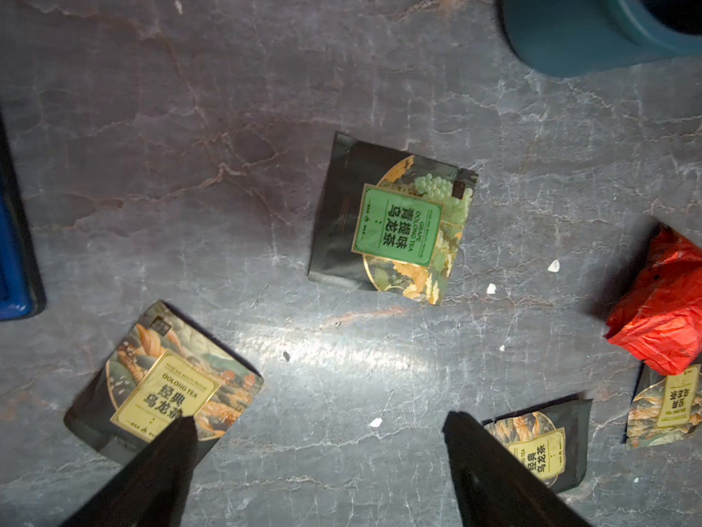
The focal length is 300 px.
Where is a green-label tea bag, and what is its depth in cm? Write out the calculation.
Location: (393, 219)
Edges: (321, 205), (460, 240)
Size in the image = sqrt((460 - 321)**2 + (240 - 205)**2) = 143 px
Physical size ~ 9.0 cm
Distance from the camera = focal length * physical size / size in the image = 300 * 9.0 / 143 = 18.9 cm
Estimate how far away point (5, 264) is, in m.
0.142
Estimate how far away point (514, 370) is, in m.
0.215
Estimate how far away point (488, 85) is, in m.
0.173
